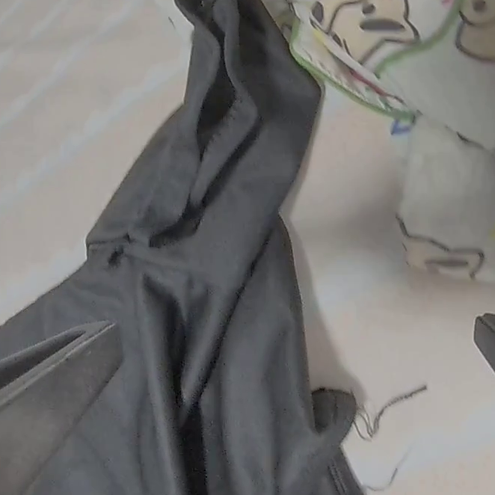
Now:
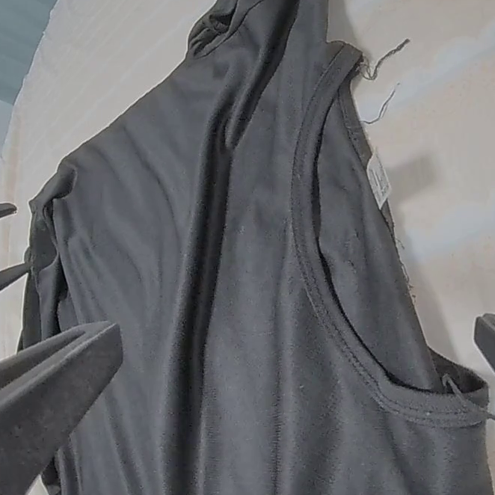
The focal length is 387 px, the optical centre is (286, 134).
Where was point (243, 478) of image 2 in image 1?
out of view
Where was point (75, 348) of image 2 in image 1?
on the gripper
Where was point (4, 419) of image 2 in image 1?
on the gripper
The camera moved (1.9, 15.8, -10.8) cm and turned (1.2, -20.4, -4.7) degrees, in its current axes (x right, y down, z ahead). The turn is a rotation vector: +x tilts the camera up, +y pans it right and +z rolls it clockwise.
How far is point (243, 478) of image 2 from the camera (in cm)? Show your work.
In image 1: out of view, so can't triangulate
Depth: about 16.8 cm
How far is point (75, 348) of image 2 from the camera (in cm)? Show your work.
In image 1: it moves with the camera, so can't triangulate
Depth: about 7.3 cm
